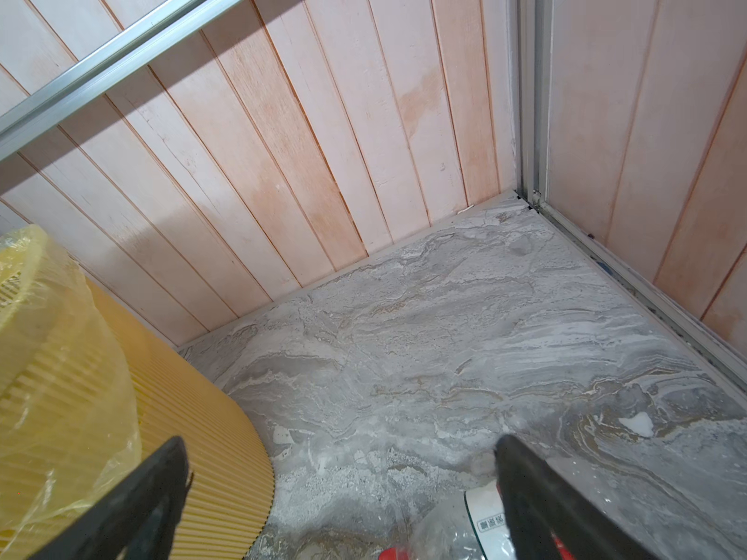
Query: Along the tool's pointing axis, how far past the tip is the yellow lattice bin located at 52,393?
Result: 6.4 centimeters
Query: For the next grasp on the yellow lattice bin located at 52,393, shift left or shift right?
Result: left
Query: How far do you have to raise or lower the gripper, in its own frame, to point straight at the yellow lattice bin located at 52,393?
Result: 4.4 centimeters down
